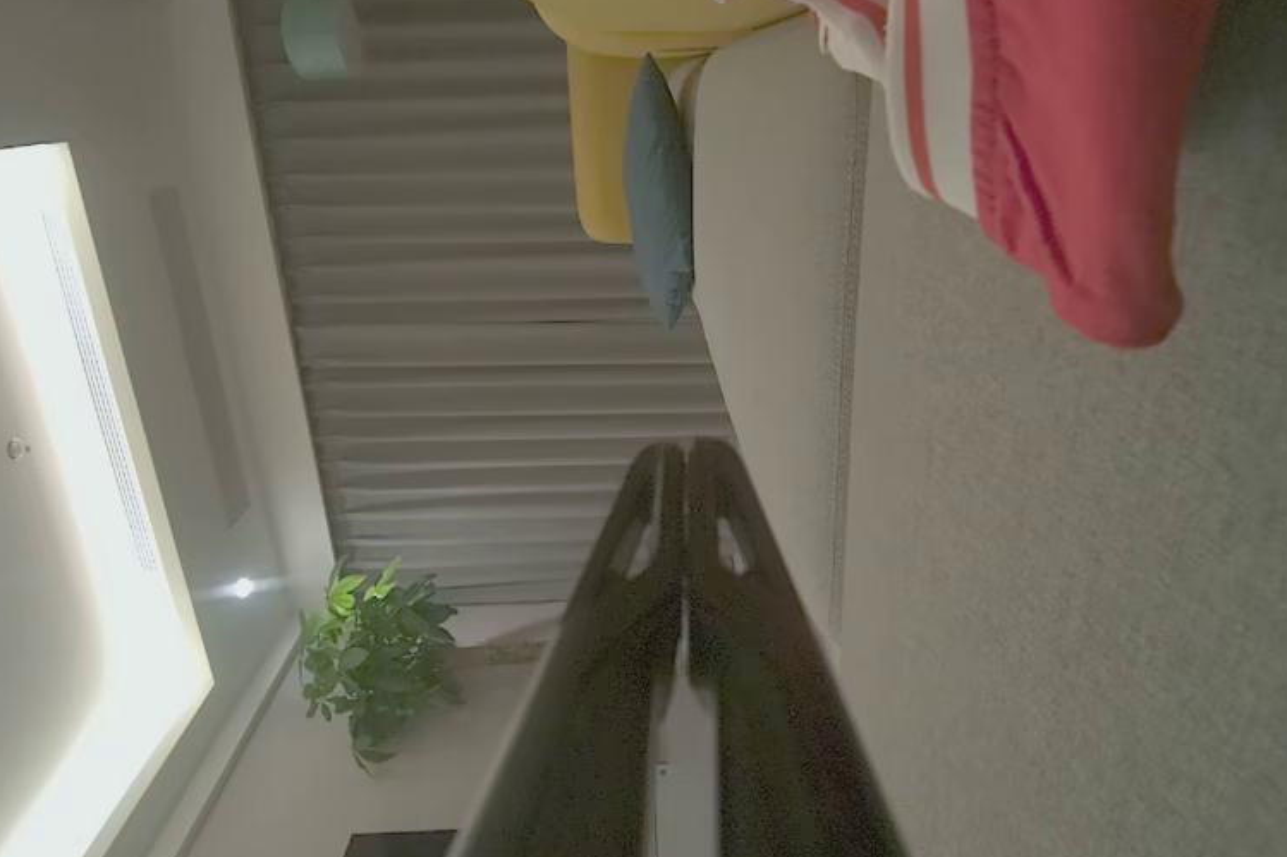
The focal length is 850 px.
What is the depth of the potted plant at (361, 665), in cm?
334.0
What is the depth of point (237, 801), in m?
3.269
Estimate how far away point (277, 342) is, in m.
3.884
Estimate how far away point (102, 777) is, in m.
3.038
